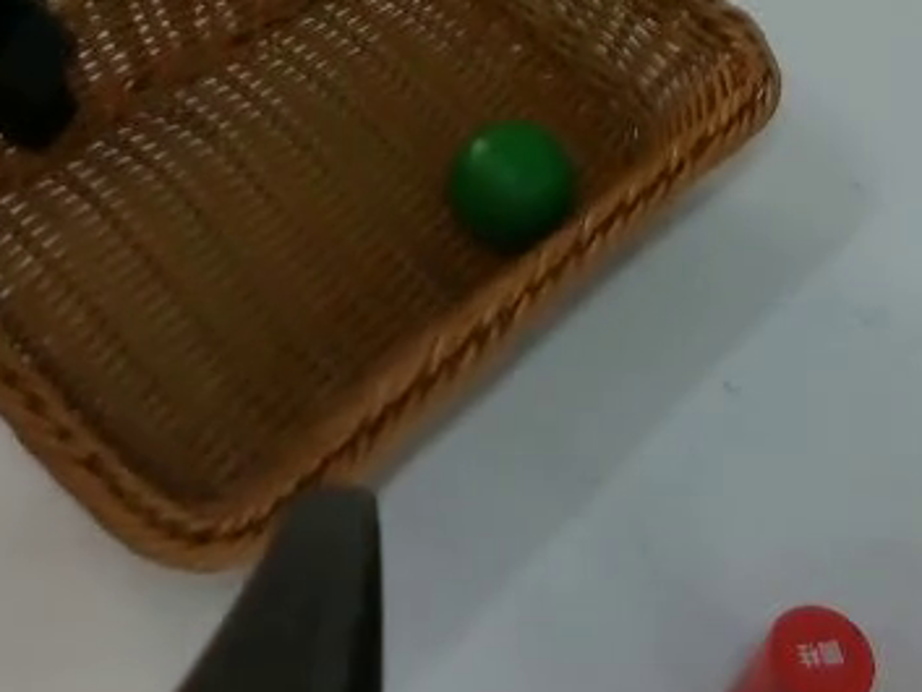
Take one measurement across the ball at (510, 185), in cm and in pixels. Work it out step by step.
Real size ≈ 4.5 cm
Opposite edges: (463, 225), (562, 143)
Size in pixels = √((562 - 463)² + (225 - 143)²) = 129 px
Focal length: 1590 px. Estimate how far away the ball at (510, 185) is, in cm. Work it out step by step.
Depth = focal length · real size / size in pixels = 1590 · 4.5 / 129 = 55.5 cm
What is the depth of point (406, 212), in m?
0.583
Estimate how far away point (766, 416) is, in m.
0.550
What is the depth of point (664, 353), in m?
0.563
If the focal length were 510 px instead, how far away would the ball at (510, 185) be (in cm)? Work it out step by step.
Depth = focal length · real size / size in pixels = 510 · 4.5 / 129 = 17.8 cm
